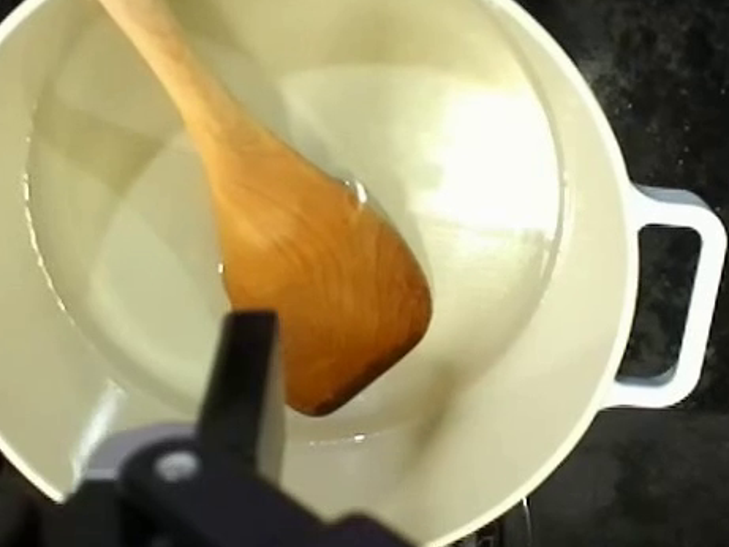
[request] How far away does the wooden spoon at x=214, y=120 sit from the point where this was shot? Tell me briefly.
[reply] About 40.1 centimeters.
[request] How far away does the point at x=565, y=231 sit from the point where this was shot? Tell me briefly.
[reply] About 46.4 centimeters.
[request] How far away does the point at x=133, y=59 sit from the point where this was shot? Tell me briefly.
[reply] About 44.3 centimeters.
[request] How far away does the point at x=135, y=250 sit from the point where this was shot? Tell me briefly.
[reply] About 48.9 centimeters.
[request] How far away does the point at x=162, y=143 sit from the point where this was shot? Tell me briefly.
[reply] About 47.5 centimeters.
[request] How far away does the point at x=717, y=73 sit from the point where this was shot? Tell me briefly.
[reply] About 49.2 centimeters.
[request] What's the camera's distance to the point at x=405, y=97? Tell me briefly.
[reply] 47.3 centimeters, roughly.
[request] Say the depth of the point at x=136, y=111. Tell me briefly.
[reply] 46.3 centimeters.
